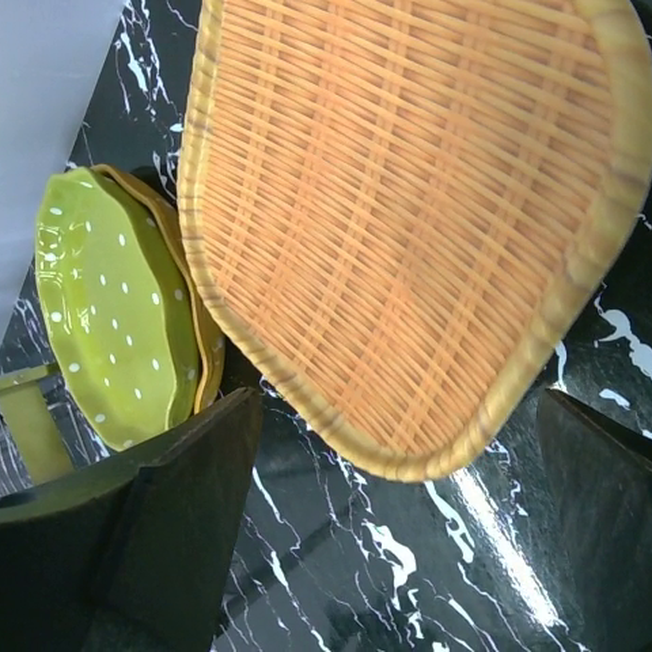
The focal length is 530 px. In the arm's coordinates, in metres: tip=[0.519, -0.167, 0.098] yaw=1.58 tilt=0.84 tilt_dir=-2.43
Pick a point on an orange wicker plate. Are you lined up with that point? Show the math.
Orange wicker plate: at (414, 182)
Going straight down, the gripper lands at: (481, 355)
Gap right in the picture: about -0.033 m
Gap up in the picture: about 0.060 m
Picture right, in the arm's axes = (cos(yaw), sin(yaw)) = (cos(1.58), sin(1.58)) = (-0.009, 1.000)
Picture up, in the arm's axes = (-sin(yaw), cos(yaw)) = (-1.000, -0.009)
Move = gap right * picture right + gap up * picture up = -0.033 * (-0.009, 1.000) + 0.060 * (-1.000, -0.009) = (-0.060, -0.034) m
Target = tip + move = (0.519, -0.167) + (-0.060, -0.034) = (0.459, -0.201) m
Distance to move = sqrt((-0.060)^2 + (-0.034)^2) = 0.069 m
Lined up (within 0.02 m)? 0.069 >= 0.02, so no
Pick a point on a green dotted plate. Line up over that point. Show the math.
Green dotted plate: at (113, 291)
Going straight down, the gripper lands at: (481, 355)
Gap right in the picture: about -0.282 m
Gap up in the picture: about -0.007 m, ignoring height (the point only appears above the landing spot because of the viewpoint)
Picture right, in the arm's axes = (cos(yaw), sin(yaw)) = (cos(1.58), sin(1.58)) = (-0.009, 1.000)
Picture up, in the arm's axes = (-sin(yaw), cos(yaw)) = (-1.000, -0.009)
Move = gap right * picture right + gap up * picture up = -0.282 * (-0.009, 1.000) + (-0.007) * (-1.000, -0.009) = (0.010, -0.282) m
Target = tip + move = (0.519, -0.167) + (0.010, -0.282) = (0.529, -0.449) m
Distance to move = sqrt(0.010^2 + (-0.282)^2) = 0.282 m
Lined up to begin with (within 0.02 m)? 0.282 >= 0.02, so no
